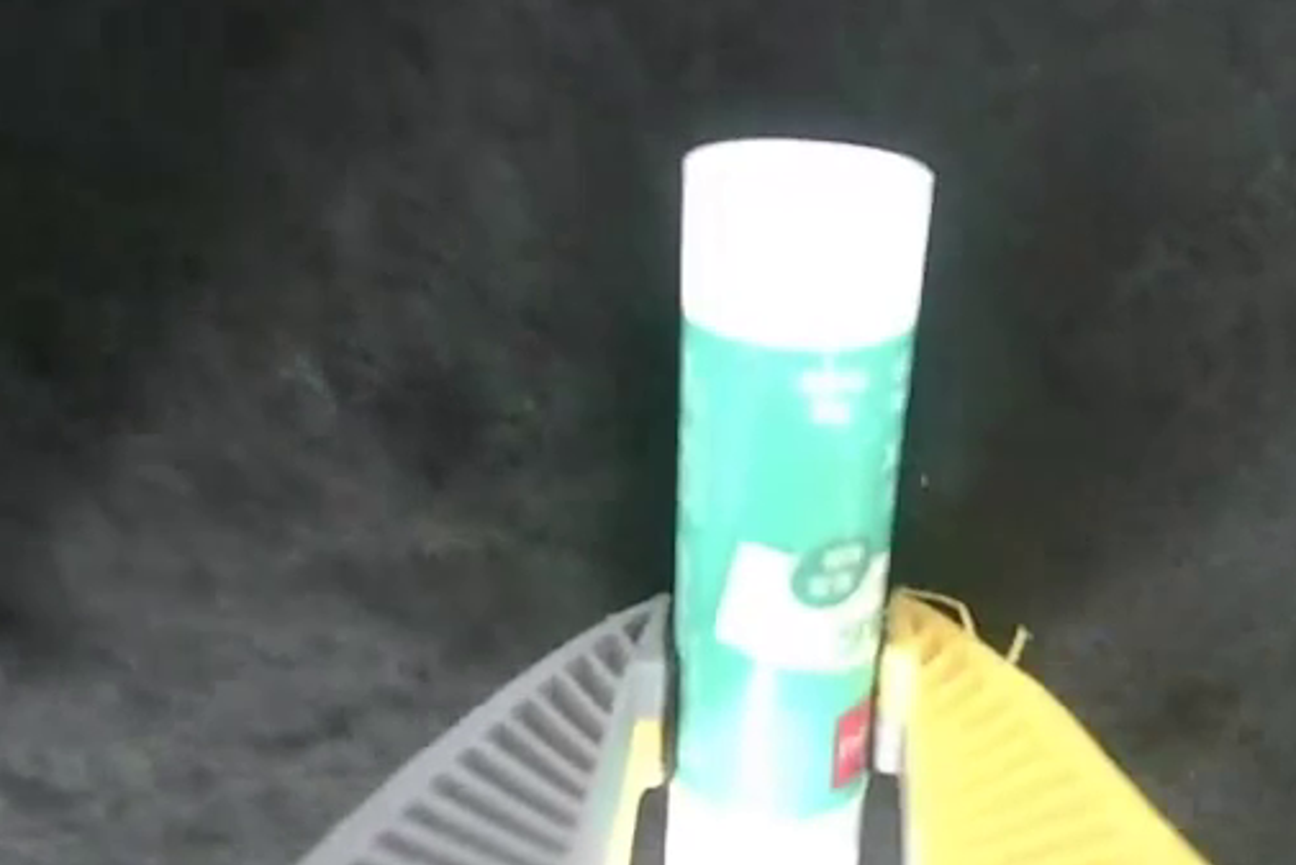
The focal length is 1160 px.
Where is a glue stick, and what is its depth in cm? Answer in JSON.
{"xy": [807, 232], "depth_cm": 10.0}
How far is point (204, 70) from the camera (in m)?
0.10
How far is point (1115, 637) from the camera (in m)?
0.14
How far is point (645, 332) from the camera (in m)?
0.12
